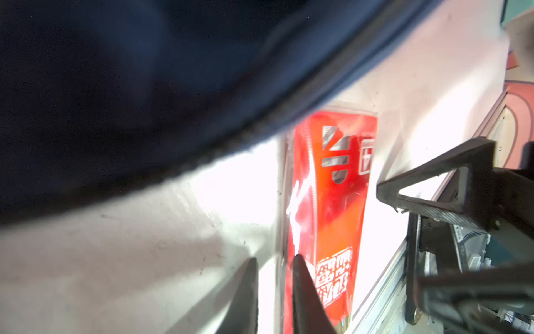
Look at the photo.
lateral and vertical TCP move to the red packet at (334,137):
1.5 inches to the right, 2.1 inches up.
viewer distance to the red packet at (334,137):
4.3 inches.
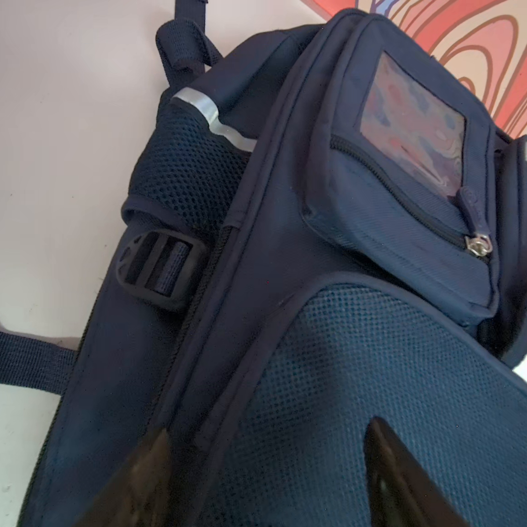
lateral and vertical TCP move to the black buckle at (161,263):
1.7 inches to the left, 1.0 inches up.
viewer distance to the backpack at (362,261):
5.4 inches.
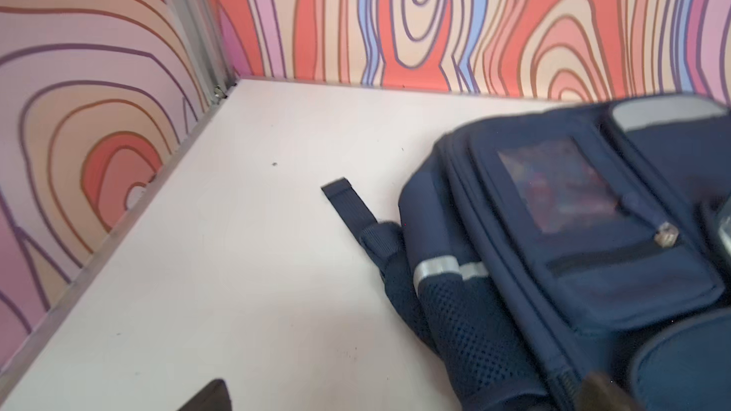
viewer distance to the navy backpack at (641,241):
8.9 inches.
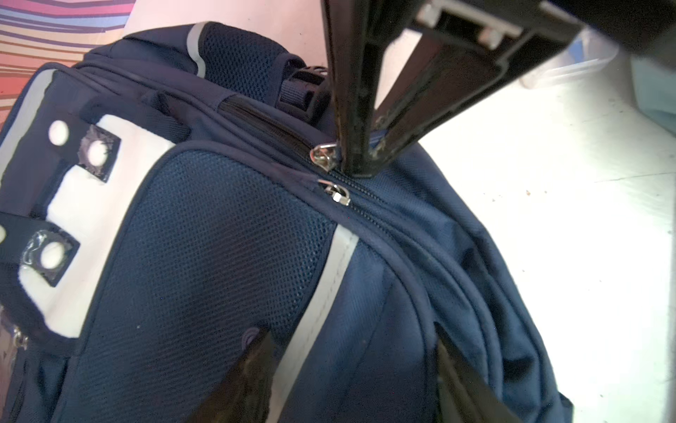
viewer distance to the navy backpack at (221,282):
4.2 inches.
